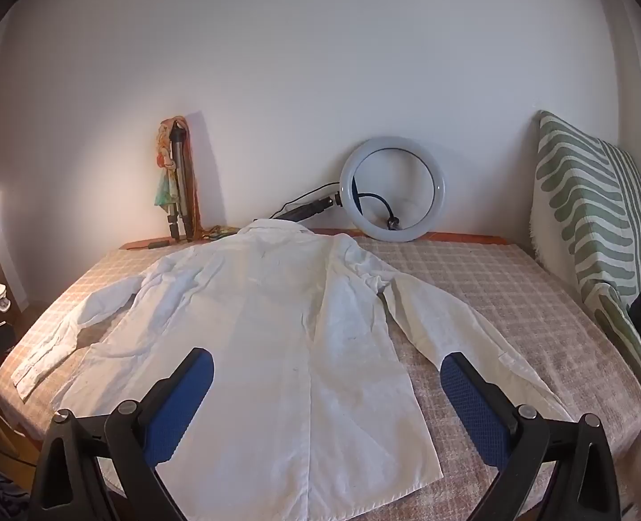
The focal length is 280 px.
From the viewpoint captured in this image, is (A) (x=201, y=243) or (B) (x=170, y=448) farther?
(A) (x=201, y=243)

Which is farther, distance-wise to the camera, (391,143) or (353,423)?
(391,143)

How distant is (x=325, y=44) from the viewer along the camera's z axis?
0.496 m

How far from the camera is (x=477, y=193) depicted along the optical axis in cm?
63.9

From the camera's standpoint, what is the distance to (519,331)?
0.334 meters

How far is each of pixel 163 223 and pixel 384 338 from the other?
0.686 m

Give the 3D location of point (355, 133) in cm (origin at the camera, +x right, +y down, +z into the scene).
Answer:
(8.2, -30.0, 59.8)

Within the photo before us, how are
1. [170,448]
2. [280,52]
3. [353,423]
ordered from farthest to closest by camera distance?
[280,52] → [353,423] → [170,448]

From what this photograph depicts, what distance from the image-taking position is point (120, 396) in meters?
0.230

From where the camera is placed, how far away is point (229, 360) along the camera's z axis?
30.2cm

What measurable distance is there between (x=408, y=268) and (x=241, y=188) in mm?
446

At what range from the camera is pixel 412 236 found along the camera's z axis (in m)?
0.611

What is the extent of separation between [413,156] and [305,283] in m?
0.412

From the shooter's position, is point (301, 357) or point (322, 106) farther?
point (322, 106)

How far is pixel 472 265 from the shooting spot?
1.734 feet

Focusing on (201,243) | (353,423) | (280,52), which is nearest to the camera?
(353,423)

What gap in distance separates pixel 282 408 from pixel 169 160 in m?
0.617

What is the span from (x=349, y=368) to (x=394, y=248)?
0.356 meters

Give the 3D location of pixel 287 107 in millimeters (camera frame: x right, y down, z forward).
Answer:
(-77, -358, 574)

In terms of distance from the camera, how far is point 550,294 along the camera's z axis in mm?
419

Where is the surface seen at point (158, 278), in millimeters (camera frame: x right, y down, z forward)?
(-301, 31, 448)

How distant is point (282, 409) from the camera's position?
0.246 meters

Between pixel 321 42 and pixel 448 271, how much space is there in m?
0.585
